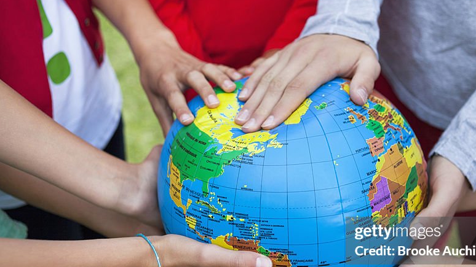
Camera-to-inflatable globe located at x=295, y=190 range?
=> 64.0 centimetres
